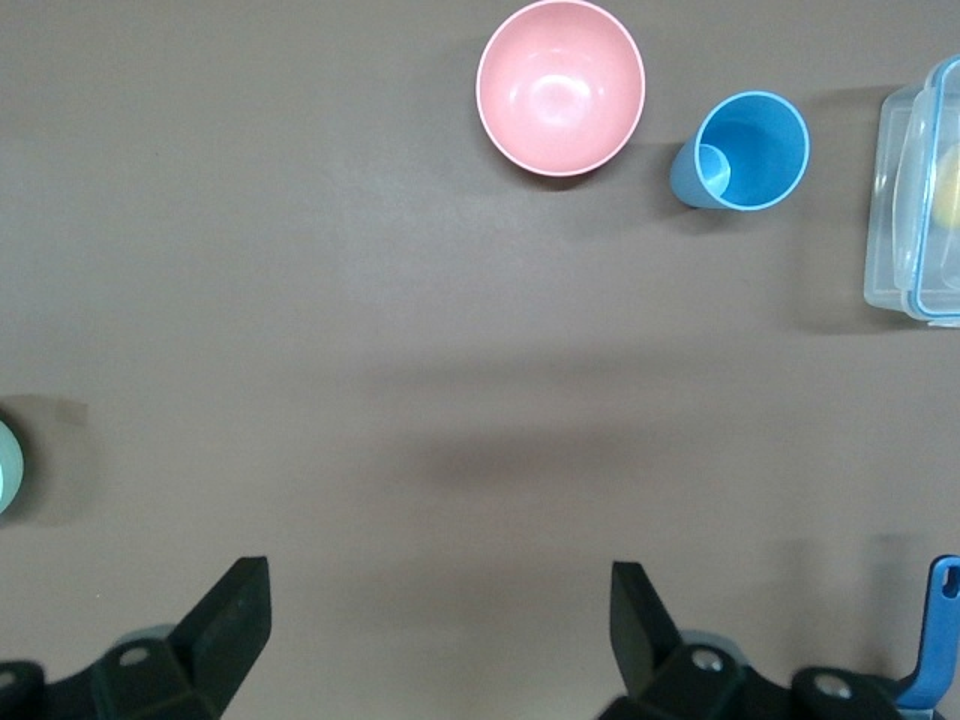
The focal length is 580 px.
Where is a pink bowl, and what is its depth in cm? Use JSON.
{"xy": [561, 83], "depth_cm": 49.6}
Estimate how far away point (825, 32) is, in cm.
50.2
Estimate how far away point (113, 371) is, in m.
0.552
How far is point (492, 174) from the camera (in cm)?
52.3
